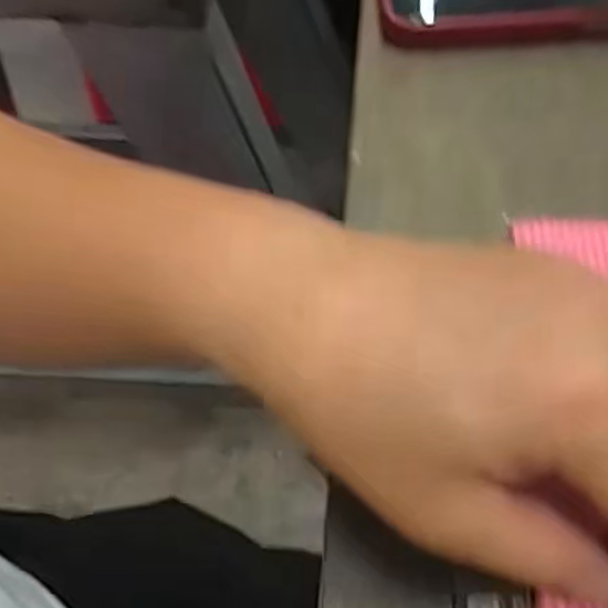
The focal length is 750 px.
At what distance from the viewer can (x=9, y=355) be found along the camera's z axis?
290mm

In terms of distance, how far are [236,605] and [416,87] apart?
26.6cm

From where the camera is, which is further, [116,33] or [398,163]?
[116,33]

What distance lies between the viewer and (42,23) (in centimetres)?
54.5

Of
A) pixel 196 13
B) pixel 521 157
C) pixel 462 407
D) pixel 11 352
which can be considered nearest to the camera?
pixel 462 407

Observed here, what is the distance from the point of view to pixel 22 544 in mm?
392

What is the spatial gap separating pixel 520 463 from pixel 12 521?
1.066 ft

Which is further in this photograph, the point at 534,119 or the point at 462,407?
the point at 534,119

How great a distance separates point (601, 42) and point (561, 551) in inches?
9.98

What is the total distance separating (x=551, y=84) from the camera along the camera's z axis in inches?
12.82

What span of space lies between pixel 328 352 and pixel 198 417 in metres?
0.885

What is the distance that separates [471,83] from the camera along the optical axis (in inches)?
13.10

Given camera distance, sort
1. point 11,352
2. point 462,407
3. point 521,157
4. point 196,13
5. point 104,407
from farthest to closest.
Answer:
point 104,407
point 196,13
point 521,157
point 11,352
point 462,407

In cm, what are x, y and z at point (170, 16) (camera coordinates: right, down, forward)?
(-9.0, -19.6, 52.6)

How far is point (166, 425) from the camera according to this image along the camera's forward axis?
3.404ft

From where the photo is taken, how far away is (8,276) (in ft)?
0.847

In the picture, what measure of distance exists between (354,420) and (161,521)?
0.965ft

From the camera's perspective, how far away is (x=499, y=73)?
1.101 feet

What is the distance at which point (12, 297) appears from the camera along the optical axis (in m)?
0.262

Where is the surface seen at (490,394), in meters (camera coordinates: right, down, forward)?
(0.041, 0.020, 0.160)

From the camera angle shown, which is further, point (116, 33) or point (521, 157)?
point (116, 33)

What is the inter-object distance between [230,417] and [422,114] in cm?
76.0

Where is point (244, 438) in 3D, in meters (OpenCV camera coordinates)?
(-0.079, 0.184, 1.026)
